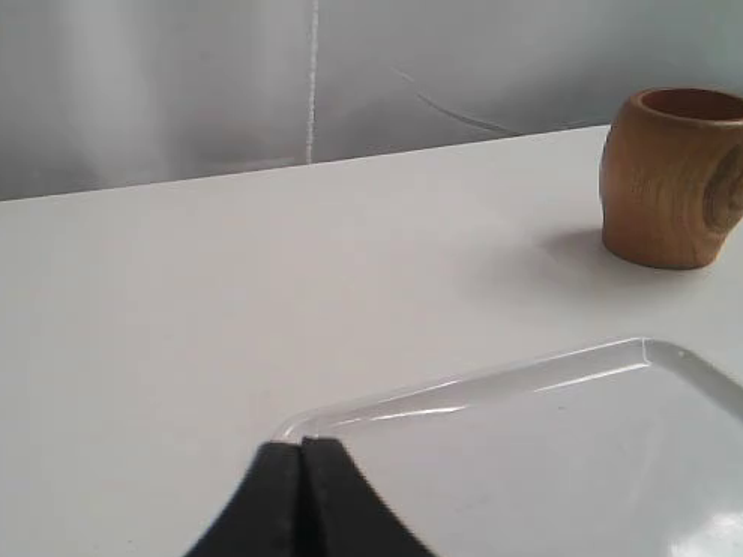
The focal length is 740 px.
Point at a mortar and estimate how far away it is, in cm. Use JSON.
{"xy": [685, 176], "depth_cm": 44.3}
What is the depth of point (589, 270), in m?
0.49
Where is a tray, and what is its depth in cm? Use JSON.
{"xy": [595, 497], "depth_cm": 32.7}
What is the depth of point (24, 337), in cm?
50.0
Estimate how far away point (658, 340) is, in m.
0.42
